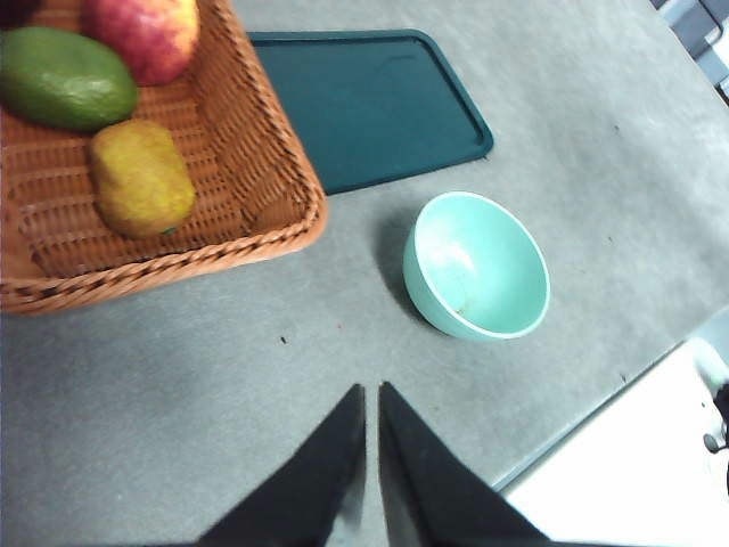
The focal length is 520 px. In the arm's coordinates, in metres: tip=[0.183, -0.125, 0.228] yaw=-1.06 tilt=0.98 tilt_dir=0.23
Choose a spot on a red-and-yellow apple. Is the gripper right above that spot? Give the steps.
Red-and-yellow apple: at (147, 34)
Going straight down, the gripper lands at: (228, 518)
Error right in the picture ≈ -0.102 m
Error up in the picture ≈ 0.256 m
Picture right, in the arm's axes = (cos(yaw), sin(yaw)) = (cos(-1.06), sin(-1.06)) = (0.489, -0.872)
Picture up, in the arm's axes = (-sin(yaw), cos(yaw)) = (0.872, 0.489)
Move = error right * picture right + error up * picture up = -0.102 * (0.489, -0.872) + 0.256 * (0.872, 0.489) = (0.173, 0.214) m
New position = tip + move = (0.183, -0.125) + (0.173, 0.214) = (0.356, 0.089) m
Length of the move = sqrt(0.173^2 + 0.214^2) = 0.275 m
Lined up (within 0.02 m)? 0.275 >= 0.02, so no
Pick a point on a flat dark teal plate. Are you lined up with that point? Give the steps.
Flat dark teal plate: at (366, 101)
Going straight down, the gripper lands at: (228, 518)
Error right in the picture ≈ 0.070 m
Error up in the picture ≈ 0.352 m
Picture right, in the arm's axes = (cos(yaw), sin(yaw)) = (cos(-1.06), sin(-1.06)) = (0.489, -0.872)
Picture up, in the arm's axes = (-sin(yaw), cos(yaw)) = (0.872, 0.489)
Move = error right * picture right + error up * picture up = 0.070 * (0.489, -0.872) + 0.352 * (0.872, 0.489) = (0.341, 0.111) m
New position = tip + move = (0.183, -0.125) + (0.341, 0.111) = (0.524, -0.014) m
Length of the move = sqrt(0.341^2 + 0.111^2) = 0.359 m
Lined up (within 0.02 m)? 0.359 >= 0.02, so no
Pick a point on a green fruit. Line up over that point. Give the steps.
Green fruit: at (65, 78)
Going straight down, the gripper lands at: (228, 518)
Error right in the picture ≈ -0.135 m
Error up in the picture ≈ 0.210 m
Picture right, in the arm's axes = (cos(yaw), sin(yaw)) = (cos(-1.06), sin(-1.06)) = (0.489, -0.872)
Picture up, in the arm's axes = (-sin(yaw), cos(yaw)) = (0.872, 0.489)
Move = error right * picture right + error up * picture up = -0.135 * (0.489, -0.872) + 0.210 * (0.872, 0.489) = (0.117, 0.220) m
New position = tip + move = (0.183, -0.125) + (0.117, 0.220) = (0.300, 0.095) m
Length of the move = sqrt(0.117^2 + 0.220^2) = 0.249 m
Lined up before moving (within 0.02 m)? 0.249 >= 0.02, so no
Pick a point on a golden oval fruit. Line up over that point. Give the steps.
Golden oval fruit: at (142, 176)
Going straight down, the gripper lands at: (228, 518)
Error right in the picture ≈ -0.083 m
Error up in the picture ≈ 0.162 m
Picture right, in the arm's axes = (cos(yaw), sin(yaw)) = (cos(-1.06), sin(-1.06)) = (0.489, -0.872)
Picture up, in the arm's axes = (-sin(yaw), cos(yaw)) = (0.872, 0.489)
Move = error right * picture right + error up * picture up = -0.083 * (0.489, -0.872) + 0.162 * (0.872, 0.489) = (0.101, 0.152) m
New position = tip + move = (0.183, -0.125) + (0.101, 0.152) = (0.284, 0.027) m
Length of the move = sqrt(0.101^2 + 0.152^2) = 0.182 m
Lined up before moving (within 0.02 m)? 0.182 >= 0.02, so no
